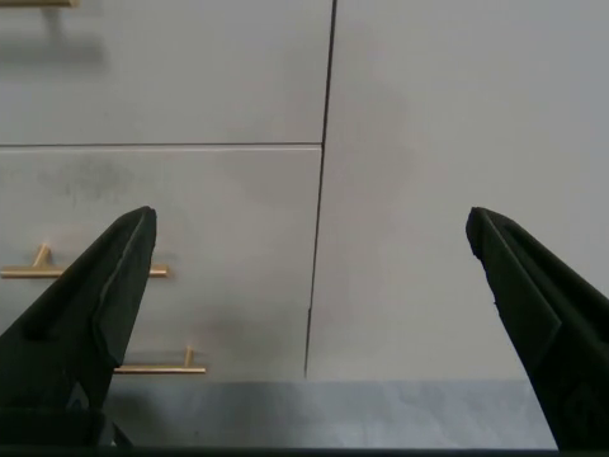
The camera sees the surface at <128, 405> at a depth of 0.699 meters.
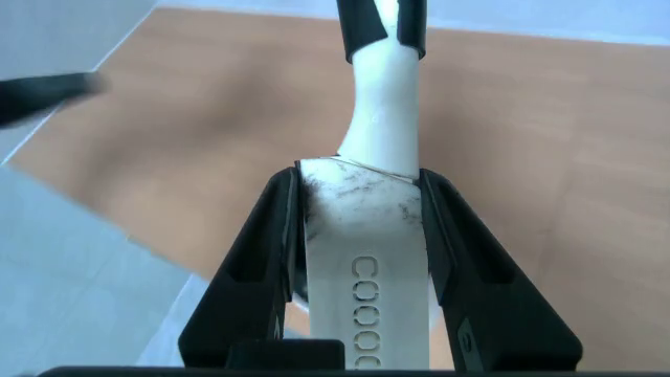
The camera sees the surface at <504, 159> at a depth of 0.492 meters.
